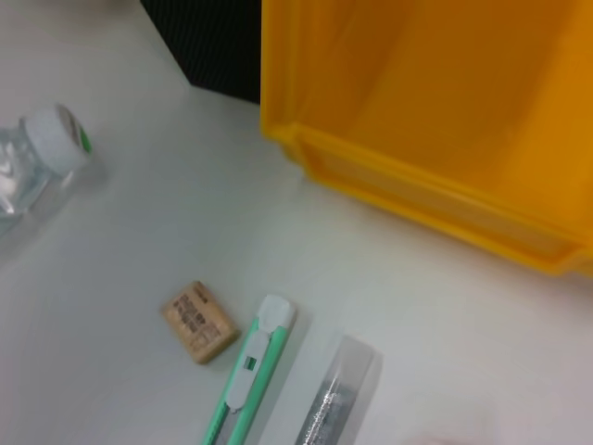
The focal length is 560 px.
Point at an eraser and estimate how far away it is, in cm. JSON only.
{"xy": [199, 321], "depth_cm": 24.6}
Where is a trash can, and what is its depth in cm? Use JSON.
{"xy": [417, 121], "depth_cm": 27.2}
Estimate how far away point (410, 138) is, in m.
0.270
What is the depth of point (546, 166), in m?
0.254
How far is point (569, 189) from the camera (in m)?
0.248
